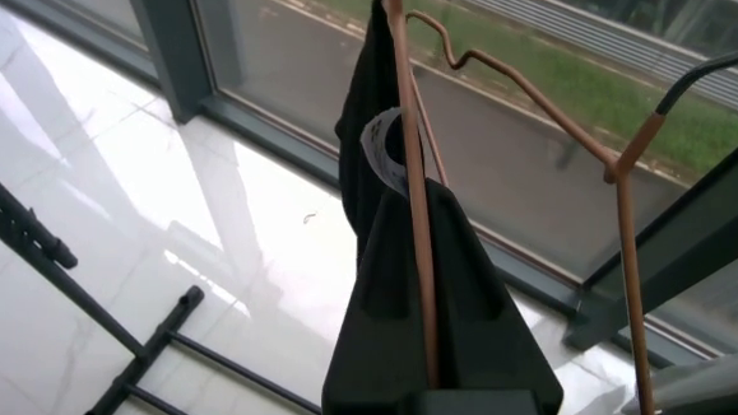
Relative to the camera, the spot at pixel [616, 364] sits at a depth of 1146 mm.
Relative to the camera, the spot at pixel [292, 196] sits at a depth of 1342 mm.
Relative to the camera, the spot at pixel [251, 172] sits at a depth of 1382 mm.
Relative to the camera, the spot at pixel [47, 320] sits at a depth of 1054 mm.
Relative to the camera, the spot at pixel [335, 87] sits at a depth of 1155 mm.
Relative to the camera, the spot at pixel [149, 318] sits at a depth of 1087 mm.
